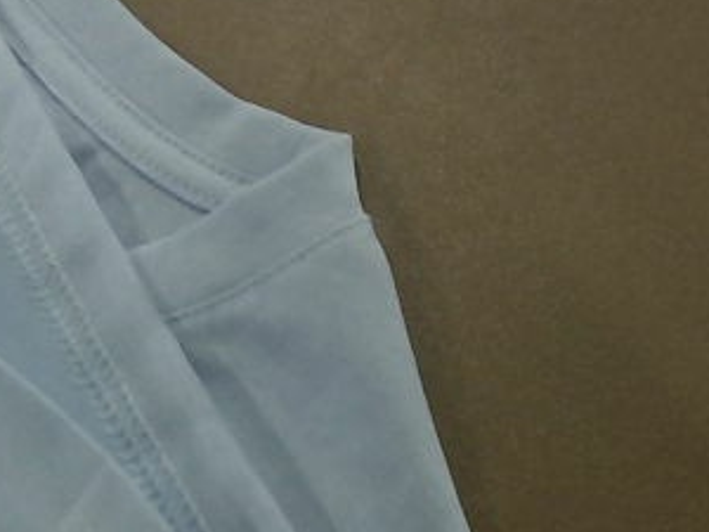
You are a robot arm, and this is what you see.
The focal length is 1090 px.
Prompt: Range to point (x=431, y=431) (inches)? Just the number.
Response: 7

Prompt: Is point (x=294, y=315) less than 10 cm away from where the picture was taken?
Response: No.

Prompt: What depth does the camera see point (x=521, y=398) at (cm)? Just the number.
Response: 19

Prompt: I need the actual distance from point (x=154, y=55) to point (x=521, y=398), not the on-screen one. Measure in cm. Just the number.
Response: 11

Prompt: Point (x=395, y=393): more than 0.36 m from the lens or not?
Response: No.

